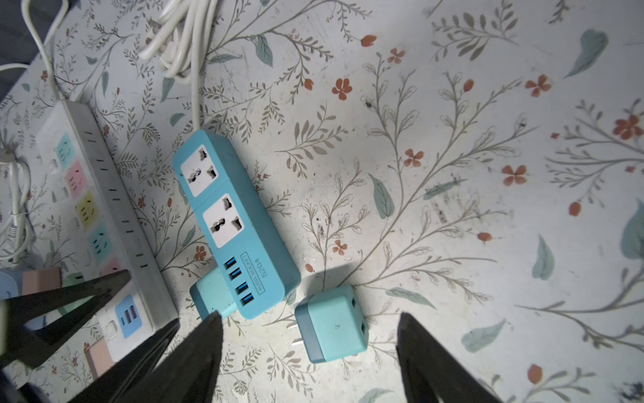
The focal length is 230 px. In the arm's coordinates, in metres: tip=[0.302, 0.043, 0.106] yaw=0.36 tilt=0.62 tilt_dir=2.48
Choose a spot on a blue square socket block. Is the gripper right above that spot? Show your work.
Blue square socket block: pixel (329, 316)
Spot straight below the gripper: (350, 267)
Error right in the image ≈ -0.010 m
Error up in the image ≈ -0.029 m
Image right, in the arm's axes = (cos(yaw), sin(yaw)) = (cos(0.36), sin(0.36)) = (0.936, 0.352)
Image up, in the arm's axes = (-sin(yaw), cos(yaw)) = (-0.352, 0.936)
Move = error right × image right + error up × image up = -0.010 × (0.936, 0.352) + (-0.029) × (-0.352, 0.936) = (0.001, -0.031) m
New position = tip + move = (0.302, 0.043) + (0.001, -0.031) = (0.303, 0.012) m
Length of the move = √(0.001² + (-0.031)²) = 0.031 m
Lined up (within 0.02 m)? 0.031 ≥ 0.02, so no
